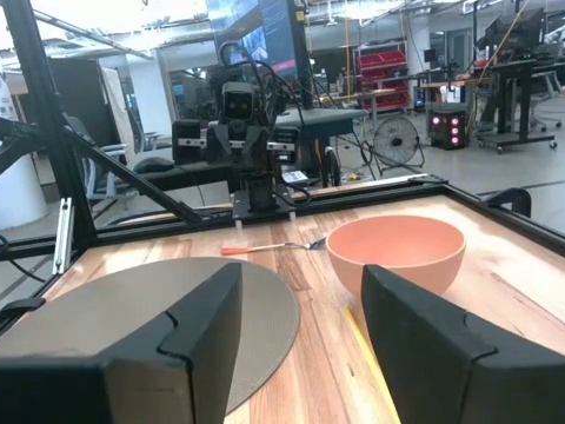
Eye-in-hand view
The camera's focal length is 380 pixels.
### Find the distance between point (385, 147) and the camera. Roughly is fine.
4.11 m from the camera.

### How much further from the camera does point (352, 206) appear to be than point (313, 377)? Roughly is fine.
Close to 0.43 m.

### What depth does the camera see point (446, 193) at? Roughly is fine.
Roughly 0.77 m.

